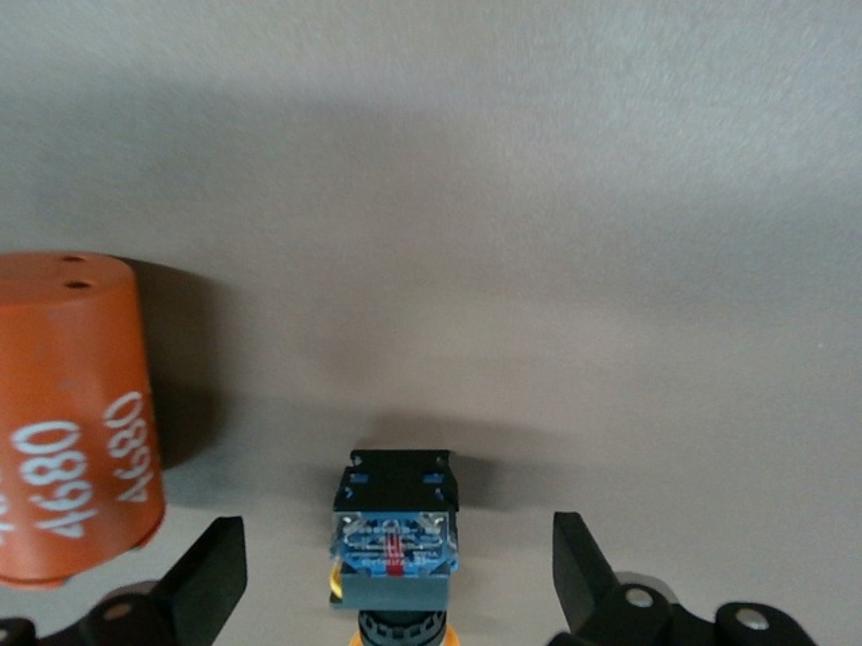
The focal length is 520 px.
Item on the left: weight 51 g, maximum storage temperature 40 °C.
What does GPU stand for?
Graphics processing unit

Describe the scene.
An orange cylinder with white 4680 markings stands at the left on a plain grey surface. Near the bottom centre is a small black and blue device with a clear section and a red part inside. Two black gripper fingers reach in from the bottom corners.

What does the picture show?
It shows an orange cylinder marked 4680 and a small black and blue device on a grey surface, with black gripper fingers at the bottom.

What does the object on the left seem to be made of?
It seems to be made of plastic, or to have a plastic covering.

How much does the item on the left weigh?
51 g

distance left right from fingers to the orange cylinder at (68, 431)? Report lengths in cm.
7.9 cm left

